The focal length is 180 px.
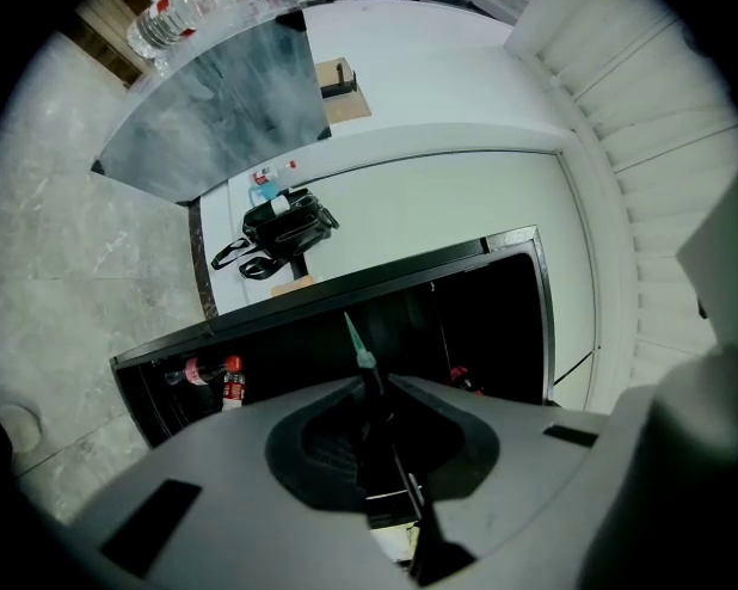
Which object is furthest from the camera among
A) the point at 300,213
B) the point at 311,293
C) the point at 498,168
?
the point at 498,168

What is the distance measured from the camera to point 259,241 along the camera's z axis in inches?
24.29

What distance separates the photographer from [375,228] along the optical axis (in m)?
0.859

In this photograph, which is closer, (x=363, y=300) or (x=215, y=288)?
(x=363, y=300)

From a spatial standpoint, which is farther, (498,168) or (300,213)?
(498,168)

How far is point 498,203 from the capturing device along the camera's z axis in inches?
33.55

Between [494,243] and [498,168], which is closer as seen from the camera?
[494,243]

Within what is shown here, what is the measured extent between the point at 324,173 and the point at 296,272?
0.562 metres

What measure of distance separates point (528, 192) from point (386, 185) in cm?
96.9

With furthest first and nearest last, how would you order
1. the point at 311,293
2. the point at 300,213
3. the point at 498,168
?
the point at 498,168, the point at 300,213, the point at 311,293

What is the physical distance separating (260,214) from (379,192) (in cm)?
58.0

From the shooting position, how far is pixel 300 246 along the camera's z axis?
2.448ft

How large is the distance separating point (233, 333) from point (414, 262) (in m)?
0.252

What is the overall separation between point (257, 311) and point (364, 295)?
5.37 inches

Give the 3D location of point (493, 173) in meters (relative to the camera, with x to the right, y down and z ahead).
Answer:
(0.771, -0.750, 0.845)

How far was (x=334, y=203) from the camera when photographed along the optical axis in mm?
856

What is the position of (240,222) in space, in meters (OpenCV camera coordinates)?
(-0.553, -0.308, 0.648)

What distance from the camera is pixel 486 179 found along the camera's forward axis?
2.779 feet

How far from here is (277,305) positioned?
0.671 ft

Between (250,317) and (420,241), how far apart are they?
830mm

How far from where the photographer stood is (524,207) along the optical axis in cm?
85.2

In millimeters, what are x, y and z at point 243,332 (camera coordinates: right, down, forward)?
(-165, 50, 207)

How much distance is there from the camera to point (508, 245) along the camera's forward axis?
0.674ft
